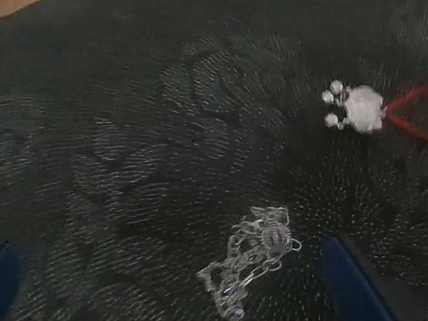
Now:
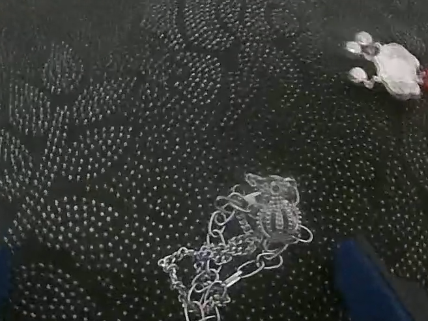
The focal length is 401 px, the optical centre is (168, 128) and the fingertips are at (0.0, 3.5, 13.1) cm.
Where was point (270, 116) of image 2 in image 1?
[266, 162]
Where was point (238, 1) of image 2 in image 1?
[235, 67]
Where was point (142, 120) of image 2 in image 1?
[174, 176]
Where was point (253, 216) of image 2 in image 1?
[258, 236]
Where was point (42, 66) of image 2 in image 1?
[93, 141]
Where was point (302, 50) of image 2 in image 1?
[288, 104]
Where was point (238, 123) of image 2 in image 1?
[243, 170]
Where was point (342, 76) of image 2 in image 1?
[319, 122]
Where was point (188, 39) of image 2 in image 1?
[200, 106]
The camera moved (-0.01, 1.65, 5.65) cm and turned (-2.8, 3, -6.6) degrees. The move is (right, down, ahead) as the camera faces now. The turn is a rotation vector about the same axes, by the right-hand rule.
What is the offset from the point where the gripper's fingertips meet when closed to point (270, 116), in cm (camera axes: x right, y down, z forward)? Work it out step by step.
Same point in image 1: (266, 162)
Lens distortion: small
Corrected for the turn = (266, 162) rotated by (2.8, -3, 6.6) degrees = (240, 152)
Disparity in y = 152 - 116 = 36 px
Pixels from centre = 152 - 128 = 24 px
Depth = (focal length * move down - pixels from centre * move ahead) / disparity = (401 * 1.65 - 24 * 5.65) / 36 = (661.65 - 135.6) / 36 = 526.05 / 36 = 14.6 cm
Right of the camera = (x - centre x) * depth / focal length = (270 - 168) * 14.6 / 401 = 3.7 cm
Down from the camera = (y - centre y) * depth / focal length = (116 - 128) * 14.6 / 401 = -0.4 cm
From the fingertips = (right, down, depth) - fingertips = (3.7, -0.4, 14.6) - (0.0, 3.5, 13.1) = (3.7, -3.9, 1.5) cm
If I closed now, would that point be between the fingertips? no
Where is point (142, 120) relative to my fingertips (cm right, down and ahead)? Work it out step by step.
Same point in image 1: (174, 176)
Lens distortion: small
Corrected for the turn = (174, 176) rotated by (2.8, -3, 6.6) degrees = (149, 155)
Disparity in y = 155 - 120 = 35 px
Pixels from centre = 155 - 128 = 27 px
Depth = (focal length * move down - pixels from centre * move ahead) / disparity = (401 * 1.65 - 27 * 5.65) / 35 = (661.65 - 152.55) / 35 = 509.1 / 35 = 14.5 cm
Right of the camera = (x - centre x) * depth / focal length = (142 - 168) * 14.5 / 401 = -0.9 cm
Down from the camera = (y - centre y) * depth / focal length = (120 - 128) * 14.5 / 401 = -0.3 cm
From the fingertips = (right, down, depth) - fingertips = (-0.9, -0.3, 14.5) - (0.0, 3.5, 13.1) = (-0.9, -3.8, 1.4) cm
If I closed now, would that point be between the fingertips? no
